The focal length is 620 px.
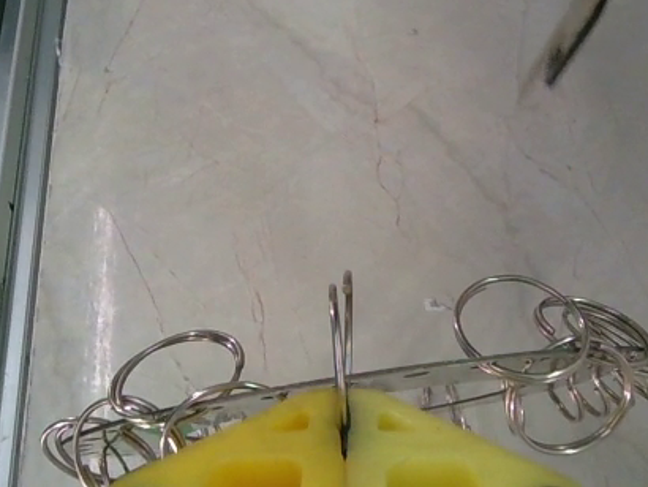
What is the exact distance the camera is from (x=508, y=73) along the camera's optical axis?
291 mm

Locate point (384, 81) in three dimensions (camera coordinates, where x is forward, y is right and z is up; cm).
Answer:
(29.1, 2.9, 7.7)

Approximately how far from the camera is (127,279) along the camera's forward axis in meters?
0.262

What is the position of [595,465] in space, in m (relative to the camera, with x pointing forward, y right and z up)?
(0.233, 0.100, -0.082)

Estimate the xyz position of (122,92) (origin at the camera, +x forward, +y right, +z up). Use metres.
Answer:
(0.293, -0.096, 0.072)

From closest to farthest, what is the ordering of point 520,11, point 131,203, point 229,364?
point 229,364, point 131,203, point 520,11

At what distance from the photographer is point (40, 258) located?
0.875 ft

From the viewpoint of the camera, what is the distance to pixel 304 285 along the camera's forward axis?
0.259 m

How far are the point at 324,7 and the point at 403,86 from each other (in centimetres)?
6.1

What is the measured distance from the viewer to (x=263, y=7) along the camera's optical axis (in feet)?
1.009

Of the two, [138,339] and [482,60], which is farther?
[482,60]

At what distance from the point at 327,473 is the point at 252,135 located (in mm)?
228

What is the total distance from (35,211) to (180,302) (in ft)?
0.264

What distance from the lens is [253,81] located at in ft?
0.960

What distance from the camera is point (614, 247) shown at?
26.1 cm

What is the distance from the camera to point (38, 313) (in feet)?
0.849

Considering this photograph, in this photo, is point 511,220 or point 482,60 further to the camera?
point 482,60

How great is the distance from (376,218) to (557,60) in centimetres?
11.8

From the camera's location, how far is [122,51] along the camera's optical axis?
301 mm

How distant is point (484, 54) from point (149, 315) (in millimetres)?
196

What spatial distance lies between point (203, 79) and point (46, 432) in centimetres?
16.5

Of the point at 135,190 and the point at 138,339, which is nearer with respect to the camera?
the point at 138,339

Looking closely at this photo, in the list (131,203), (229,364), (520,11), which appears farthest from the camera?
(520,11)
